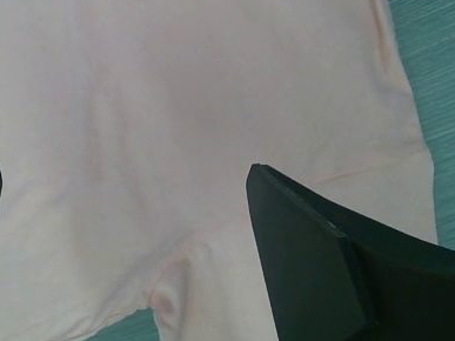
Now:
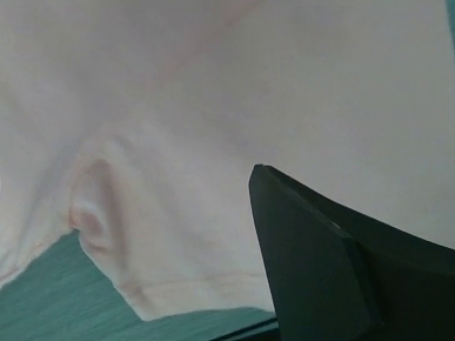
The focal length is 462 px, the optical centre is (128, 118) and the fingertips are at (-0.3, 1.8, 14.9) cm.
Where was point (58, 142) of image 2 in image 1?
[162, 237]
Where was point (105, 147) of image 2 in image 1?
[193, 250]
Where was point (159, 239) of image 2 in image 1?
[211, 333]
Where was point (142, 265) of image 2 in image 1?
out of view
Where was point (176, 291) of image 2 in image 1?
out of view
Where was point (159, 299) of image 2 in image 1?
out of view
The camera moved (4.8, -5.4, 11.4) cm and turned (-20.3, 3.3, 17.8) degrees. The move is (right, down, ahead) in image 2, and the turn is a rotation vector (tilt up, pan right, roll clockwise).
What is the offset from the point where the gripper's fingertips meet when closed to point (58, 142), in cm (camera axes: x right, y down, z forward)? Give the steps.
Same point in image 1: (162, 237)
Lens distortion: small
Without the rotation = (162, 237) rotated by (20.3, -3.3, -17.8) degrees = (144, 61)
Disparity in x = 144 − 58 = 86 px
Pixels from centre = 144 − 128 = 16 px
Depth = (focal length × move right − pixels from centre × move ahead) / disparity = (462 × 4.8 − 16 × 11.4) / 86 = (2217.6 − 182.4) / 86 = 2035.2 / 86 = 23.7 cm
Right of the camera = (x − centre x) × depth / focal length = (58 − 128) × 23.7 / 462 = -3.6 cm
Down from the camera = (y − centre y) × depth / focal length = (142 − 118) × 23.7 / 462 = 1.2 cm
Offset = (right, down, depth) − fingertips = (-3.6, 1.2, 23.7) − (-0.3, 1.8, 14.9) = (-3.3, -0.6, 8.8) cm
Between the fingers? no
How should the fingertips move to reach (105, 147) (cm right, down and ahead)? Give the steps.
Same point in image 1: (193, 250)
Lens distortion: small
Without the rotation = (193, 250) rotated by (20.3, -3.3, -17.8) degrees = (176, 64)
Disparity in y = 64 − 147 = -83 px
Pixels from centre = 64 − 118 = -54 px
Depth = (focal length × move down − pixels from centre × move ahead) / disparity = (462 × (-5.4) − (-54) × 11.4) / (-83) = (-2494.8 − (-615.6)) / (-83) = -1879.2 / (-83) = 22.6 cm
Right of the camera = (x − centre x) × depth / focal length = (105 − 128) × 22.6 / 462 = -1.1 cm
Down from the camera = (y − centre y) × depth / focal length = (147 − 118) × 22.6 / 462 = 1.4 cm
Offset = (right, down, depth) − fingertips = (-1.1, 1.4, 22.6) − (-0.3, 1.8, 14.9) = (-0.8, -0.4, 7.7) cm
Between the fingers? no
